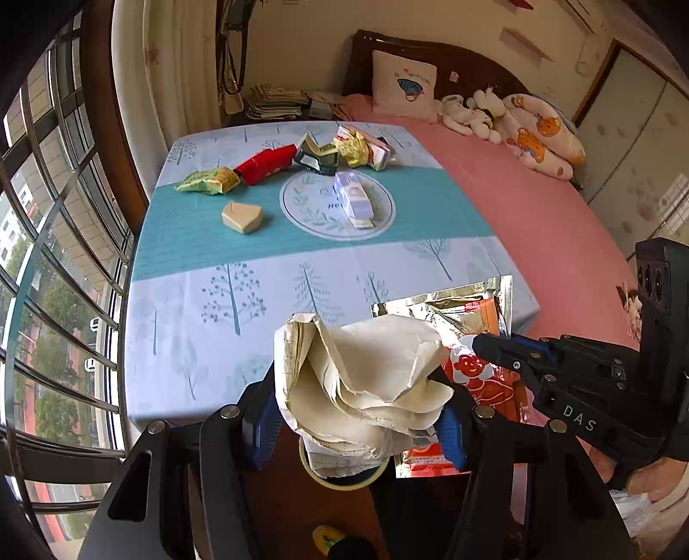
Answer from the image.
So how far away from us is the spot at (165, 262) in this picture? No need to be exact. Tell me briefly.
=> Approximately 32 centimeters.
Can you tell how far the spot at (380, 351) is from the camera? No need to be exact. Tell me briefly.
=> Looks like 10 centimeters.
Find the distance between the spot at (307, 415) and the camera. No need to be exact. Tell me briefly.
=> Looks like 8 centimeters.
